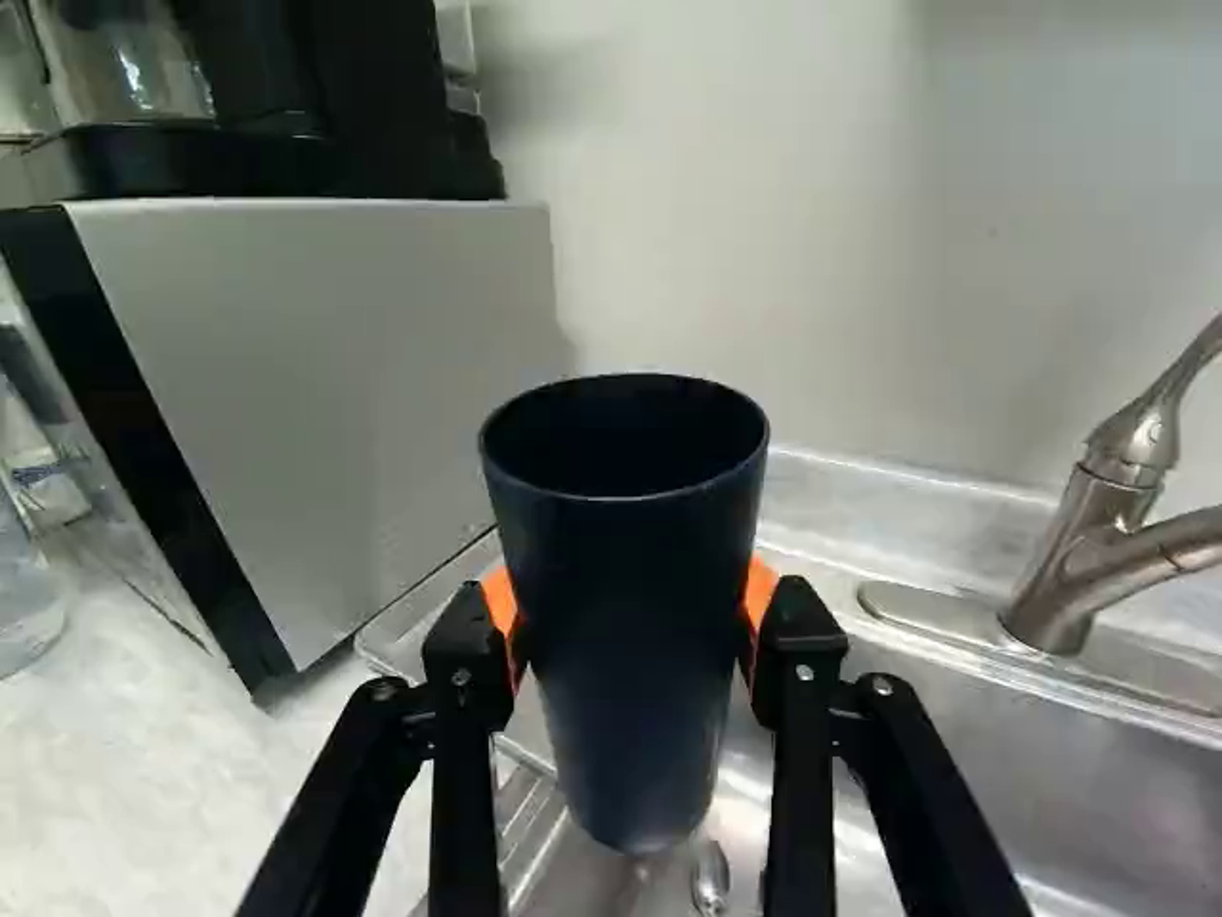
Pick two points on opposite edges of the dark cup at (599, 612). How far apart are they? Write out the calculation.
True span ≈ 14.1 cm
Endpoints: (571, 809), (633, 374)
Span in the image = √((633 − 571)² + (809 − 374)²) = 439 px
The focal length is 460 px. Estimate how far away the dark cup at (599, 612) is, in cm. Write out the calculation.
Depth = focal length × true span ÷ span in the image = 460 × 14.1 ÷ 439 = 14.8 cm
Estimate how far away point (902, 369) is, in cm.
41.9
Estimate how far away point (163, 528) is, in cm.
23.7
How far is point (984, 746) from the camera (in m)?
0.359
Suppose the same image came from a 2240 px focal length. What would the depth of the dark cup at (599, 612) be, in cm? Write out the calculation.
Depth = focal length × true span ÷ span in the image = 2240 × 14.1 ÷ 439 = 71.9 cm
